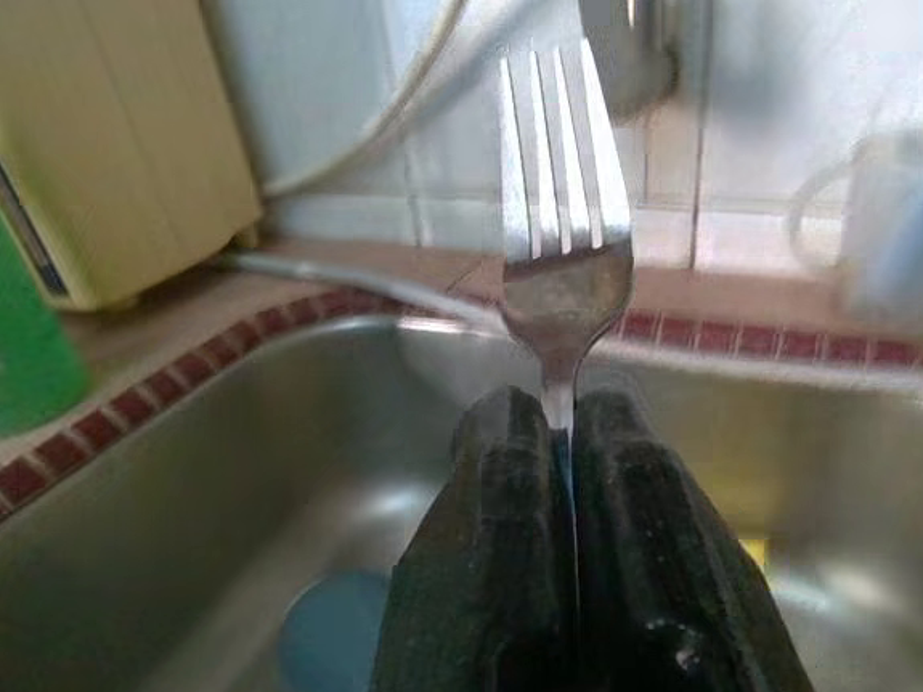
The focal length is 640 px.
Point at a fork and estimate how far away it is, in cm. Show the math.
Pixel: (565, 273)
Opposite edges: (504, 238), (630, 238)
Size in pixels = 630 - 504 = 126 px
Real size ≈ 2.4 cm
Distance = focal length × real size / size in pixels = 640 × 2.4 / 126 = 12.2 cm
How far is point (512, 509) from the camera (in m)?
0.066
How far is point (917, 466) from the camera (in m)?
0.282
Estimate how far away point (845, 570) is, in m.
0.329
